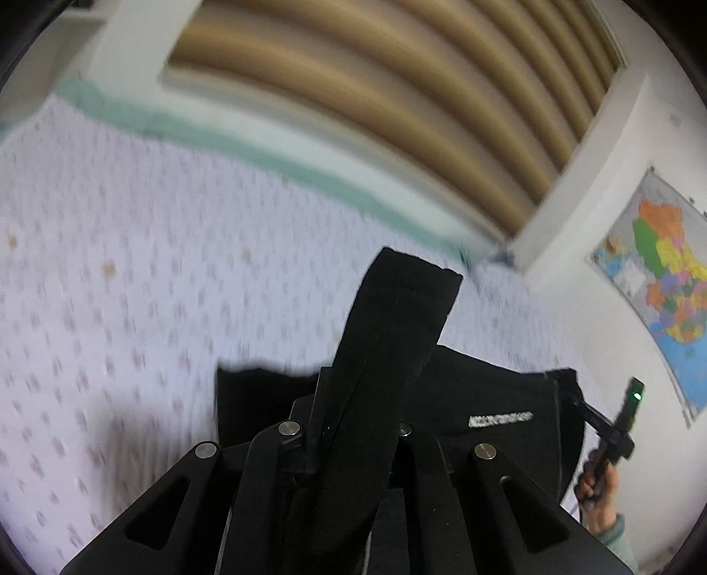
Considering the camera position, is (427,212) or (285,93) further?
(427,212)

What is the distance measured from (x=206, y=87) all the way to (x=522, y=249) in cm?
127.3

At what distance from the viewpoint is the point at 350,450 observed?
7.2cm

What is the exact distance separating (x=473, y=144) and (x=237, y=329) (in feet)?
2.847

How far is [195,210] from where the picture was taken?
15.99 inches

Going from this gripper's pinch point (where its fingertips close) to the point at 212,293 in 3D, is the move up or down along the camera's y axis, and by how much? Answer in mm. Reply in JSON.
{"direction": "up", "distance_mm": 47}

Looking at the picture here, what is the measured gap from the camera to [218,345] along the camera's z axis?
0.289m

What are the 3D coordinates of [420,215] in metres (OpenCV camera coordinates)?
(0.256, -0.308, 0.907)

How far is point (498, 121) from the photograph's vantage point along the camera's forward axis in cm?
65.9

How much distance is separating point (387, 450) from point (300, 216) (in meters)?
0.572

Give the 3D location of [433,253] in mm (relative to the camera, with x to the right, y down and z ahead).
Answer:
(283, -163, 869)

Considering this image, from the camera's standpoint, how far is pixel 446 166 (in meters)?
0.760

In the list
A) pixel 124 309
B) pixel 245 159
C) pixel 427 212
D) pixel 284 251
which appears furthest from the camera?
pixel 427 212

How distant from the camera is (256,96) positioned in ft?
1.707

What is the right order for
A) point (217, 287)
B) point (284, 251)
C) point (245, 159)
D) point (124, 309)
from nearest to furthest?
point (124, 309) → point (217, 287) → point (284, 251) → point (245, 159)

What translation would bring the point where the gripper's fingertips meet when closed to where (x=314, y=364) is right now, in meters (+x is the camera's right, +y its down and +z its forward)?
(-0.044, 0.046, 0.225)

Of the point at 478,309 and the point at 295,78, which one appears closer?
the point at 295,78

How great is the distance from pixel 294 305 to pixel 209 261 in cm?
14.5

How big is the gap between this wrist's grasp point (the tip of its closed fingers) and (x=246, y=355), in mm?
213

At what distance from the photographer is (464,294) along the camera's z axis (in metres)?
0.816

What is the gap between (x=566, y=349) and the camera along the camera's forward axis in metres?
0.702

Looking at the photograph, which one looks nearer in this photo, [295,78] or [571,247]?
[295,78]

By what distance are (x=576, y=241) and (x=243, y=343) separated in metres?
1.320

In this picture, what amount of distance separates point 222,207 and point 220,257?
14.1 cm

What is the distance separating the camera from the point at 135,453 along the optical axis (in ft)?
0.501

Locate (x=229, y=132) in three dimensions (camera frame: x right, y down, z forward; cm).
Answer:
(-32.5, -46.5, 59.0)

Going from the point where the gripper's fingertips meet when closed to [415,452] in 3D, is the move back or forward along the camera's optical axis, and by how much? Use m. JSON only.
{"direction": "back", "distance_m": 0.059}
